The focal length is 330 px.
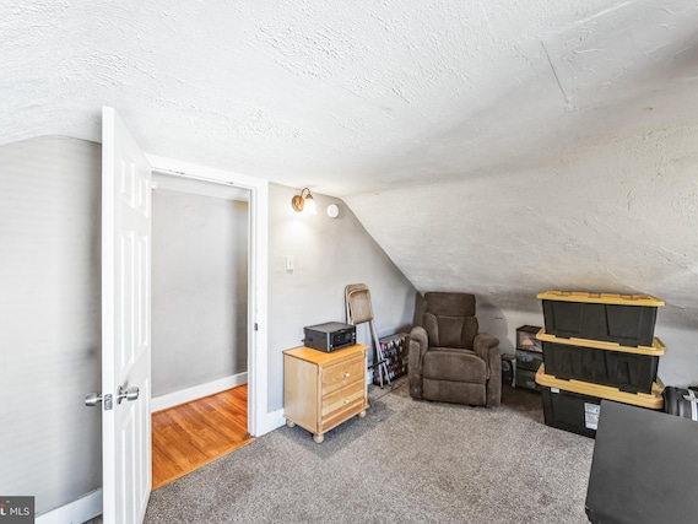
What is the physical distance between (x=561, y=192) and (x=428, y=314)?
1.89 metres

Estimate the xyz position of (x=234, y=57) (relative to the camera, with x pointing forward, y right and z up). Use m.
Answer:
(0.96, -0.34, 0.61)

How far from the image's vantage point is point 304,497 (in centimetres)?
191

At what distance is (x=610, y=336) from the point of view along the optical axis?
8.44 feet

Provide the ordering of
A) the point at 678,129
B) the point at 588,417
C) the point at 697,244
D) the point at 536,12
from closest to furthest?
the point at 536,12 → the point at 678,129 → the point at 697,244 → the point at 588,417

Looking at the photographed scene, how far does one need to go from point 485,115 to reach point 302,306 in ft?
6.83

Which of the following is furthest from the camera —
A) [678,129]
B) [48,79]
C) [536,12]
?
[678,129]

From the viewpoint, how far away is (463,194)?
8.17 feet

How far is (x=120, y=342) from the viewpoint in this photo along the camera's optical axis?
123cm

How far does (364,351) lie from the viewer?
287cm

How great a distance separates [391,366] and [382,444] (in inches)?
50.7

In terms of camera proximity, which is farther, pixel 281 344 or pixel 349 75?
pixel 281 344

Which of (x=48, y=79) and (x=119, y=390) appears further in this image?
(x=119, y=390)

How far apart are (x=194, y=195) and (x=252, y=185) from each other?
1117 mm

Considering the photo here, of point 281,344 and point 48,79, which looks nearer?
point 48,79

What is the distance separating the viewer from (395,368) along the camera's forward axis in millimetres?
3745

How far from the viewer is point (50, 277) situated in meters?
1.60

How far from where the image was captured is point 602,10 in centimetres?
80

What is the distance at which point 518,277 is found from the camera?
319cm

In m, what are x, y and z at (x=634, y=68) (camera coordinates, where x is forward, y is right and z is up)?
(1.04, 0.90, 0.61)

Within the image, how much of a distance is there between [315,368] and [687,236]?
8.34 ft

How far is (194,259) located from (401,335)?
2.47m

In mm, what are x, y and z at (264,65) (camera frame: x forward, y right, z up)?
(1005, -265, 610)
